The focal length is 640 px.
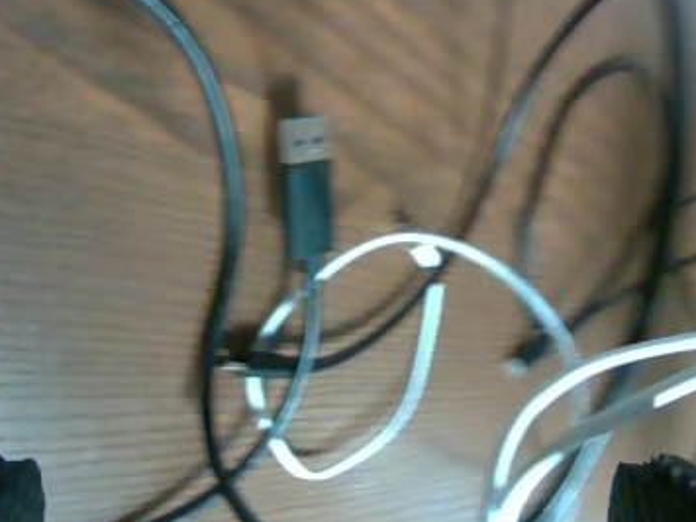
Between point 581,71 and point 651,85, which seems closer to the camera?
point 581,71

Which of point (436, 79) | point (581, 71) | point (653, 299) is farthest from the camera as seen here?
point (653, 299)

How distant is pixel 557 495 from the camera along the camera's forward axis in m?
0.35

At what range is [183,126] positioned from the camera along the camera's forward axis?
0.16 metres

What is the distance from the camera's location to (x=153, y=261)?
169 millimetres

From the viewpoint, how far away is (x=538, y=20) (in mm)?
260

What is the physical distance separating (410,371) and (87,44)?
0.608 feet

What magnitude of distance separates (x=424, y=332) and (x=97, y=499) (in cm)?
14.5

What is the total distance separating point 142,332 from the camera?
0.568 feet

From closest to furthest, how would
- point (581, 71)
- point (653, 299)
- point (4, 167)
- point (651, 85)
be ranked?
point (4, 167) < point (581, 71) < point (651, 85) < point (653, 299)

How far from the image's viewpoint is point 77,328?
0.522 ft

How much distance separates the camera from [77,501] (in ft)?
0.57

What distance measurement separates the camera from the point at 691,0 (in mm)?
362

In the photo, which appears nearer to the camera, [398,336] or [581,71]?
[398,336]

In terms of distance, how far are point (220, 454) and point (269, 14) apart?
0.437 ft

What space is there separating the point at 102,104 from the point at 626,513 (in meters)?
0.13

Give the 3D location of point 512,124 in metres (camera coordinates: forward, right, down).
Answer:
(0.270, 0.069, -0.057)

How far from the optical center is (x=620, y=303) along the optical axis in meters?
0.43

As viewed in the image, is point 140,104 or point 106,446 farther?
point 106,446

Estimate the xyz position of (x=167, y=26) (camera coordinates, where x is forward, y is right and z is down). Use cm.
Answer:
(15.1, -4.3, -5.6)

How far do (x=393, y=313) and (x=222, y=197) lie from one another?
0.10 m

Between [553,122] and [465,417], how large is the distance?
14.9 cm

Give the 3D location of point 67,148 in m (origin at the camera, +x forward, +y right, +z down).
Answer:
(0.144, -0.064, -0.026)
